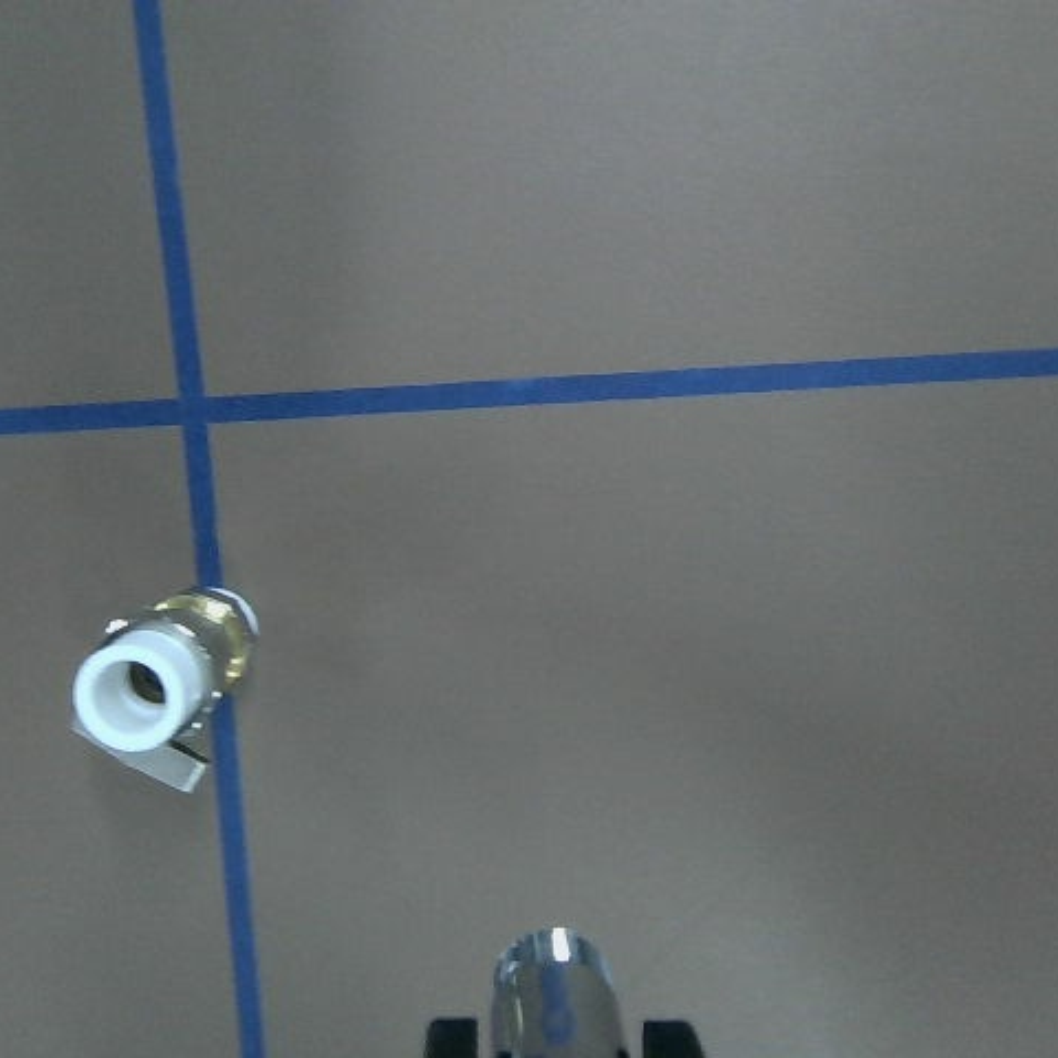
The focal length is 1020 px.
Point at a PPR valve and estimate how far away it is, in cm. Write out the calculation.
Position in the image: (146, 693)
Edges: (100, 645), (222, 697)
Size in the image = √((222 - 100)² + (697 - 645)²) = 133 px
True size ≈ 4.0 cm
Depth = focal length · true size / size in the image = 1020 · 4.0 / 133 = 30.7 cm
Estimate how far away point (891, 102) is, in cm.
36.1
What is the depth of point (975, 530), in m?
0.375
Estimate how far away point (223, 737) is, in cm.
39.8
